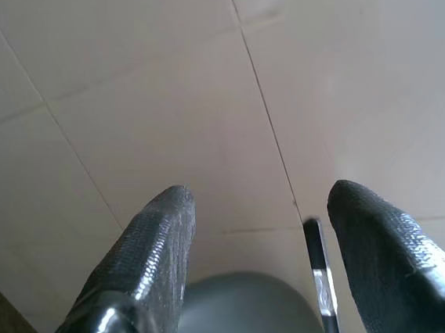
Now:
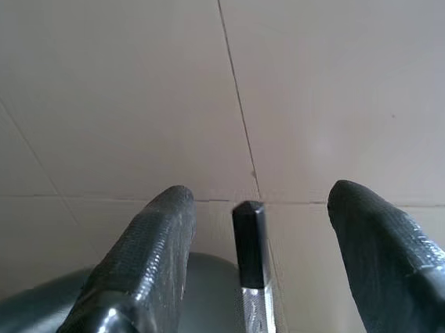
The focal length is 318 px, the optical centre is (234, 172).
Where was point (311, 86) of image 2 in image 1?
[336, 126]
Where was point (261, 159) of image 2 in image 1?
[299, 190]
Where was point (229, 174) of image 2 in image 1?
[273, 205]
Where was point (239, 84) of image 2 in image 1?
[276, 131]
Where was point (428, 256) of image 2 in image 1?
on the gripper
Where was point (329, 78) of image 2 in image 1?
[350, 118]
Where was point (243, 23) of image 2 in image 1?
[275, 85]
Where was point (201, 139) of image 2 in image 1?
[247, 178]
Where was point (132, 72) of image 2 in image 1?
[188, 130]
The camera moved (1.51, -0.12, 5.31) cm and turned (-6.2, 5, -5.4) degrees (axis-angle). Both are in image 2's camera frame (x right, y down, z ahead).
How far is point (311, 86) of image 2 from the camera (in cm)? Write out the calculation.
In image 1: (336, 126)
Lens distortion: small
Corrected for the turn = (336, 126) rotated by (6.2, -5, 5.4) degrees = (313, 100)
Shift in y = 100 - 86 = 14 px
Pixels from centre = 100 - 172 = -72 px
Depth = (focal length * move down - pixels from centre * move ahead) / shift = (318 * (-0.12) - (-72) * 5.31) / 14 = (-38.16 - (-382.32)) / 14 = 344.16 / 14 = 24.6 cm
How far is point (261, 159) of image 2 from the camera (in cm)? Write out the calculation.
In image 1: (299, 190)
Lens distortion: small
Corrected for the turn = (299, 190) rotated by (6.2, -5, 5.4) degrees = (270, 160)
Shift in x = 270 - 261 = 9 px, too small to triangulate
Depth by eye ~ 28.9 cm
